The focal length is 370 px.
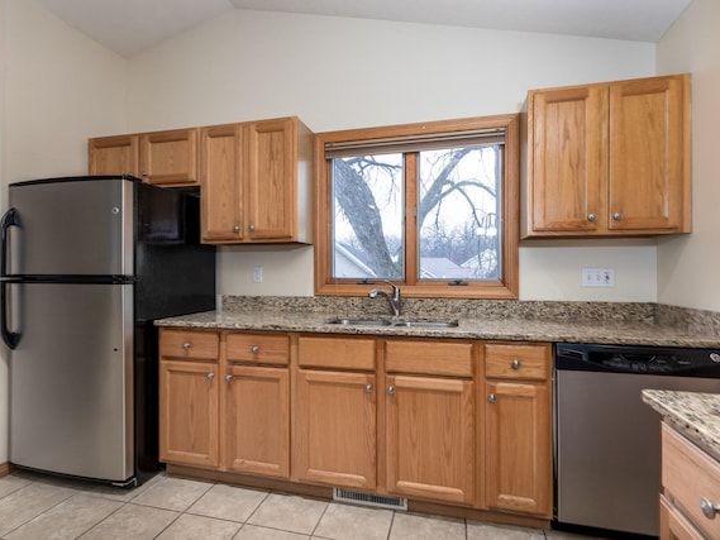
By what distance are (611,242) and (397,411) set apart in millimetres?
1559

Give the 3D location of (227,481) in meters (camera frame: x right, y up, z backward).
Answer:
(-0.76, -1.21, -2.13)

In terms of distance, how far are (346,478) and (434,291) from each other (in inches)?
46.6

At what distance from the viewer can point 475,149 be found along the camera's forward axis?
2.39 m

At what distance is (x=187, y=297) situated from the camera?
2.45 meters

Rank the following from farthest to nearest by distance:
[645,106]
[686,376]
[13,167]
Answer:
[13,167]
[645,106]
[686,376]

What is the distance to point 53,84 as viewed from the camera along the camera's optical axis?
247cm

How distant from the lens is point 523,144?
2.14 meters

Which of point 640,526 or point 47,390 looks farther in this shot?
point 47,390

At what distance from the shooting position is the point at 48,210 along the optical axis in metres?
2.05

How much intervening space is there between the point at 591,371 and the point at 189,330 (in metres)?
2.05

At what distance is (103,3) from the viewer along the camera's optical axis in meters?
2.48

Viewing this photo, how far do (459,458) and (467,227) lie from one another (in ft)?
4.44

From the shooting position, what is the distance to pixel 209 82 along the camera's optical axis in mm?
2810

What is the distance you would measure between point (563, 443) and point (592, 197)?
46.6 inches

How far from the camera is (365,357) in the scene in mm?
1875

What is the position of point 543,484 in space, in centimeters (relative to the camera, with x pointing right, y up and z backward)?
(83, -97, -169)

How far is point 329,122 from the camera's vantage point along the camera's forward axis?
2572 millimetres

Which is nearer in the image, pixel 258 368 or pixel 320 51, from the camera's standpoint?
pixel 258 368

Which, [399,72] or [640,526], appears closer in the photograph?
[640,526]

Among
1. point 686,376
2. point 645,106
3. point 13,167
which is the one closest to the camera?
point 686,376

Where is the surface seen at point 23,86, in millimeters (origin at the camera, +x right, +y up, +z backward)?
(-2087, 1137, -2283)

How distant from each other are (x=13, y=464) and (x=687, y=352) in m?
3.56
